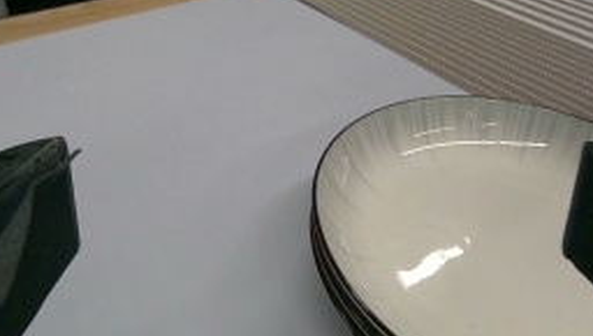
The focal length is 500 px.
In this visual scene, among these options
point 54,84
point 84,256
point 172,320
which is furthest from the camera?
point 54,84

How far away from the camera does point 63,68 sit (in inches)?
14.38

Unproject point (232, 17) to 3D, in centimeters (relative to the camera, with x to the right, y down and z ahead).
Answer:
(-5.9, -13.9, 45.2)

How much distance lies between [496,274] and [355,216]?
6.9cm

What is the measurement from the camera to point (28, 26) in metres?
0.43

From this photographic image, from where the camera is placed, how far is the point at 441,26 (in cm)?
46.0

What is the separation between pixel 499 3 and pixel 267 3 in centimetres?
23.5

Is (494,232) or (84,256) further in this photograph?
(494,232)

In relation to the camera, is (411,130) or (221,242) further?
(411,130)

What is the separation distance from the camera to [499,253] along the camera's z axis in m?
0.25

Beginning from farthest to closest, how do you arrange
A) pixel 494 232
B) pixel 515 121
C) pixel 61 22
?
pixel 61 22 > pixel 515 121 > pixel 494 232

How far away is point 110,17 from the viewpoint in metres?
0.45

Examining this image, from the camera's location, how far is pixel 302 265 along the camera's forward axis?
24.4 centimetres

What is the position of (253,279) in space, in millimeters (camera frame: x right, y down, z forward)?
(-20, 51, 236)

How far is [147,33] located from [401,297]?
31.2 centimetres

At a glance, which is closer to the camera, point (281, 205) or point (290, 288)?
point (290, 288)

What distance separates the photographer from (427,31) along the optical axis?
450 mm

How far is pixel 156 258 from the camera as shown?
0.24m

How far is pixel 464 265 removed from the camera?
0.24 metres

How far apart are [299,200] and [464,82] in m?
0.18

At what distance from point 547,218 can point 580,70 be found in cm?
20.2

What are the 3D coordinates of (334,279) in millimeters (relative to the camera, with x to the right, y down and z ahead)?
(14, 40, 188)

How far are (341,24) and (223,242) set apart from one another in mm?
273
